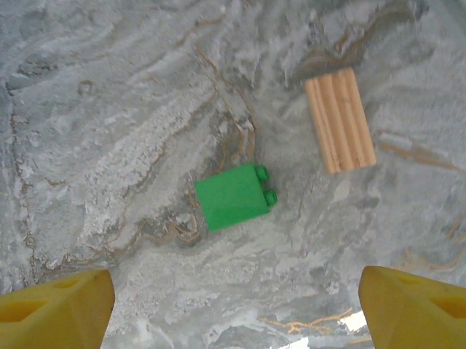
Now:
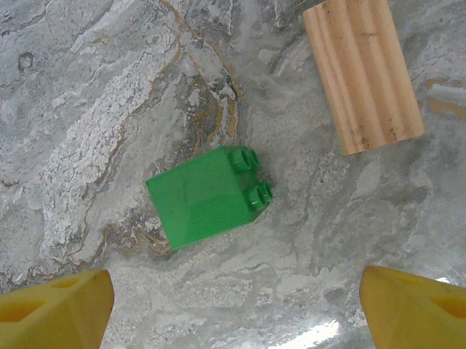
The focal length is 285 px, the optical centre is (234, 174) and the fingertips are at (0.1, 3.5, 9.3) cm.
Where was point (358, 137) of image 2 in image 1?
[337, 162]
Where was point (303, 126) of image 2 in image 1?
[299, 153]
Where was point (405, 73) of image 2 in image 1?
[365, 125]
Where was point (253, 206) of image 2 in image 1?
[269, 204]
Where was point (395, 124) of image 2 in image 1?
[359, 156]
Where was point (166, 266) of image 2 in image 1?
[190, 252]
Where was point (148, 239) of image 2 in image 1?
[177, 230]
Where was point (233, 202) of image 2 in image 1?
[257, 201]
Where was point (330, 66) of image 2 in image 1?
[321, 116]
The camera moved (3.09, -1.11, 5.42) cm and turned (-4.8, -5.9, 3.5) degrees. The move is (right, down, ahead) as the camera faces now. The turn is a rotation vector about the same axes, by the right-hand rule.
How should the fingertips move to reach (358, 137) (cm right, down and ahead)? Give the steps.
In image 1: (337, 162)
Lens distortion: small
With the camera's turn undone = (337, 162) rotated by (4.8, 5.9, -3.5) degrees = (371, 129)
Parallax in x = 371 − 358 = 13 px
Pixels from centre = 371 − 234 = 137 px
Depth = (focal length × move right − pixels from centre × move ahead) ÷ parallax = (285 × 3.09 − 137 × 5.42) ÷ 13 = (880.65 − 742.54) ÷ 13 = 138.11 ÷ 13 = 10.6 cm
Right of the camera = (x − centre x) × depth ÷ focal length = (358 − 234) × 10.6 ÷ 285 = 4.6 cm
Down from the camera = (y − centre y) × depth ÷ focal length = (137 − 174) × 10.6 ÷ 285 = -1.4 cm
Offset = (right, down, depth) − fingertips = (4.6, -1.4, 10.6) − (0.1, 3.5, 9.3) = (4.5, -4.9, 1.3) cm
Between the fingers? no
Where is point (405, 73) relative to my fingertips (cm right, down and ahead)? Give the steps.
In image 1: (365, 125)
Lens distortion: small
With the camera's turn undone = (365, 125) rotated by (4.8, 5.9, -3.5) degrees = (401, 87)
Parallax in y = 87 − 73 = 14 px
Pixels from centre = 87 − 174 = -87 px
Depth = (focal length × move down − pixels from centre × move ahead) ÷ parallax = (285 × (-1.11) − (-87) × 5.42) ÷ 14 = (-316.35 − (-471.54)) ÷ 14 = 155.19 ÷ 14 = 11.1 cm
Right of the camera = (x − centre x) × depth ÷ focal length = (405 − 234) × 11.1 ÷ 285 = 6.7 cm
Down from the camera = (y − centre y) × depth ÷ focal length = (73 − 174) × 11.1 ÷ 285 = -3.9 cm
Offset = (right, down, depth) − fingertips = (6.7, -3.9, 11.1) − (0.1, 3.5, 9.3) = (6.6, -7.4, 1.8) cm
Between the fingers? no
